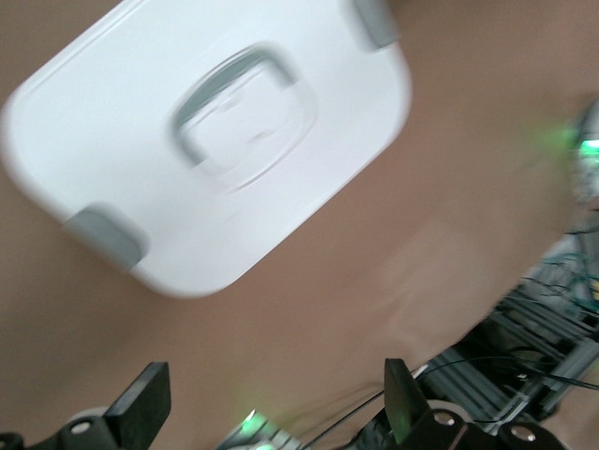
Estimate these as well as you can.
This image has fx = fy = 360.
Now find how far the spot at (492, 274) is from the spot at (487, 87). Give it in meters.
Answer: Approximately 0.406 meters
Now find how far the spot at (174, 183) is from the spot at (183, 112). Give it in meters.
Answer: Approximately 0.062 meters
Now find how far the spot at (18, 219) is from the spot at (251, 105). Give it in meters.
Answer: Approximately 0.311 meters
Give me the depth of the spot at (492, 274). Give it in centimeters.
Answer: Approximately 80.9 centimeters
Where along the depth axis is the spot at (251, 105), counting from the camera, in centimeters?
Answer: Approximately 33.2 centimeters
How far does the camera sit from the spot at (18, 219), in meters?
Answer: Approximately 0.415 meters
